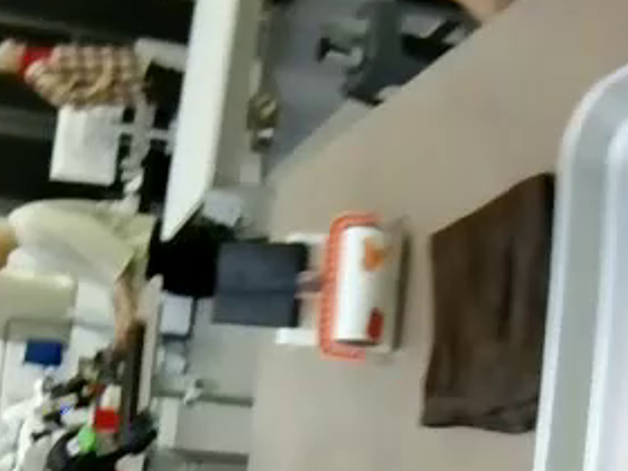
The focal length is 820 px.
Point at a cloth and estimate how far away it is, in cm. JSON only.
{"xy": [490, 256], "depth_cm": 58.6}
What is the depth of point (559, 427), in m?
0.456
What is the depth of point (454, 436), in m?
0.623
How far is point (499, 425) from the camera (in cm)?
55.3
